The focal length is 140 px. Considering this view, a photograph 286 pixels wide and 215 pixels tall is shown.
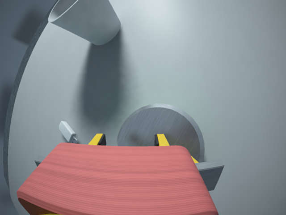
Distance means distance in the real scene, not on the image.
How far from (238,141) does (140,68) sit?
14.7 cm

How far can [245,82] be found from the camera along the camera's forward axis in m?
0.122

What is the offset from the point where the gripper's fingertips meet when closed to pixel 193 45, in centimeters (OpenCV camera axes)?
(7.4, -10.3, 4.6)

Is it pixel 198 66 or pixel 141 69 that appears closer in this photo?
pixel 198 66

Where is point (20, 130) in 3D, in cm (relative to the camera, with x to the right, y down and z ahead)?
(-39.1, 7.2, 30.2)

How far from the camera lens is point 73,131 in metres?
0.195

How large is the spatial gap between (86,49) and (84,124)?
0.449 ft

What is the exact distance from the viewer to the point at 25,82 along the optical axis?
329 mm

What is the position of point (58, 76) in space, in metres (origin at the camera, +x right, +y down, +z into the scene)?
(-0.179, -0.065, 0.242)

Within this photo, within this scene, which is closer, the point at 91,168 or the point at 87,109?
the point at 91,168

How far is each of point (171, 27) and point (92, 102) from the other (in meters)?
0.159

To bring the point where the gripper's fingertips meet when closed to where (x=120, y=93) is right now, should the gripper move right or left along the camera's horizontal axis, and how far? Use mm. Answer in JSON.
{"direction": "left", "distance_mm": 19}

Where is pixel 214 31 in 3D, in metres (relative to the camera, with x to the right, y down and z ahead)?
(0.094, -0.100, 0.142)

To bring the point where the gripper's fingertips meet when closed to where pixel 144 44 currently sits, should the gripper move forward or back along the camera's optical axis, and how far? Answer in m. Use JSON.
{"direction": "forward", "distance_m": 0.072}

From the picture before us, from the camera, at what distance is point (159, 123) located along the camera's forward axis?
116mm

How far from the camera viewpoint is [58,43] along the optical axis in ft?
0.900

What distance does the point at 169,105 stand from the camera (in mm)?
119

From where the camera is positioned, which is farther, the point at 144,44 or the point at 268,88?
the point at 144,44

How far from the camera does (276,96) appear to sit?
0.104 metres

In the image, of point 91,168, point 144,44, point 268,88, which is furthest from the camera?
point 144,44

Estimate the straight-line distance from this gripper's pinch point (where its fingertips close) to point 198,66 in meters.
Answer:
0.112

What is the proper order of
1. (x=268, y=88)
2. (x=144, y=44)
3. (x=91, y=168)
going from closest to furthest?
(x=91, y=168) < (x=268, y=88) < (x=144, y=44)

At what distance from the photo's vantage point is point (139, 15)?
0.622 feet

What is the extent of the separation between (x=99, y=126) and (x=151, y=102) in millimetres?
81

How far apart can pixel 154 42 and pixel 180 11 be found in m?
0.070

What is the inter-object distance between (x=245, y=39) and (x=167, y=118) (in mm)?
149

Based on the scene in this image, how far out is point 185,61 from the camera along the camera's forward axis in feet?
0.496
